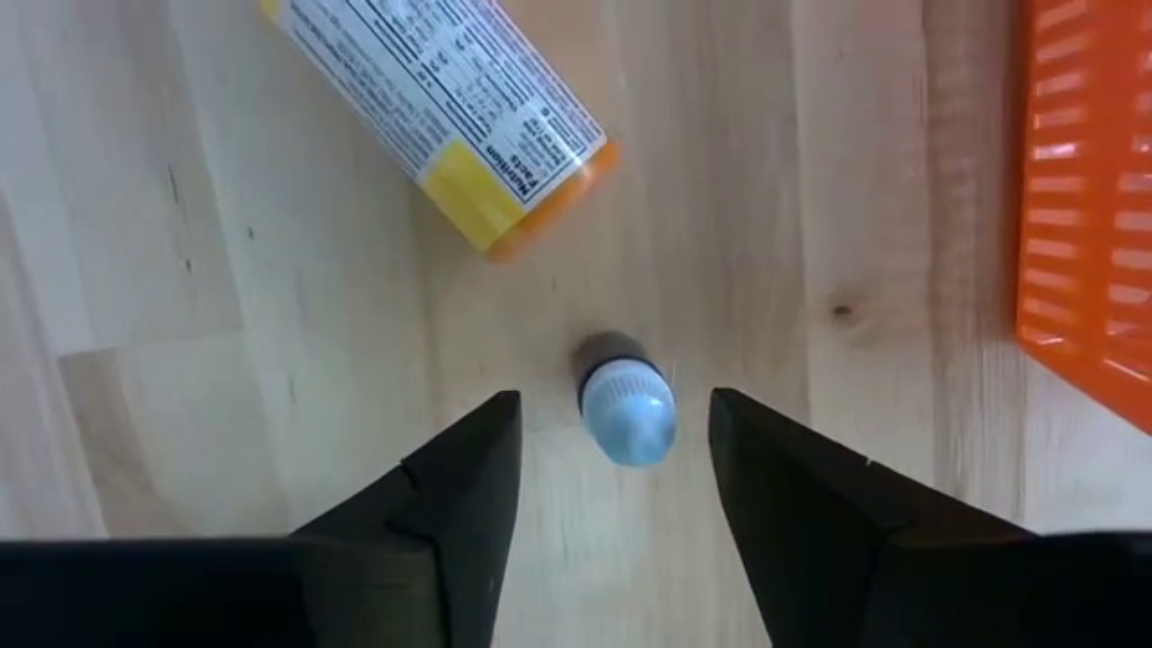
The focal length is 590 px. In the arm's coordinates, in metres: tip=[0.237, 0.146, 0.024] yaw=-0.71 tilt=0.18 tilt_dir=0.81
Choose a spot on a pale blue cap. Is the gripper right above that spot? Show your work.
Pale blue cap: pixel (627, 405)
Going straight down, the gripper lands at: (628, 419)
Offset right in the picture ≈ 0.000 m
Offset up in the picture ≈ 0.004 m
Picture right, in the arm's axes = (cos(yaw), sin(yaw)) = (cos(-0.71), sin(-0.71)) = (0.758, -0.652)
Picture up, in the arm's axes = (-sin(yaw), cos(yaw)) = (0.652, 0.758)
Move = offset right * picture right + offset up * picture up = 0.000 * (0.758, -0.652) + 0.004 * (0.652, 0.758) = (0.003, 0.003) m
Target = tip + move = (0.237, 0.146) + (0.003, 0.003) = (0.240, 0.149) m
Distance to move = sqrt(0.003^2 + 0.003^2) = 0.004 m
Lined up (within 0.02 m)? 0.004 < 0.02, so yes
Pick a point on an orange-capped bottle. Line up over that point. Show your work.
Orange-capped bottle: pixel (441, 108)
Going straight down, the gripper lands at: (628, 419)
Offset right in the picture ≈ -0.033 m
Offset up in the picture ≈ 0.055 m
Picture right, in the arm's axes = (cos(yaw), sin(yaw)) = (cos(-0.71), sin(-0.71)) = (0.758, -0.652)
Picture up, in the arm's axes = (-sin(yaw), cos(yaw)) = (0.652, 0.758)
Move = offset right * picture right + offset up * picture up = -0.033 * (0.758, -0.652) + 0.055 * (0.652, 0.758) = (0.011, 0.063) m
Target = tip + move = (0.237, 0.146) + (0.011, 0.063) = (0.248, 0.209) m
Distance to move = sqrt(0.011^2 + 0.063^2) = 0.064 m
Already lined up (within 0.02 m)? 0.064 >= 0.02, so no
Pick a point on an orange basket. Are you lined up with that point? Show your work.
Orange basket: pixel (1089, 215)
Going straight down, the gripper lands at: (628, 419)
Offset right in the picture ≈ 0.093 m
Offset up in the picture ≈ 0.038 m
Picture right, in the arm's axes = (cos(yaw), sin(yaw)) = (cos(-0.71), sin(-0.71)) = (0.758, -0.652)
Picture up, in the arm's axes = (-sin(yaw), cos(yaw)) = (0.652, 0.758)
Move = offset right * picture right + offset up * picture up = 0.093 * (0.758, -0.652) + 0.038 * (0.652, 0.758) = (0.095, -0.032) m
Target = tip + move = (0.237, 0.146) + (0.095, -0.032) = (0.332, 0.114) m
Distance to move = sqrt(0.095^2 + (-0.032)^2) = 0.100 m
Lined up (within 0.02 m)? 0.100 >= 0.02, so no
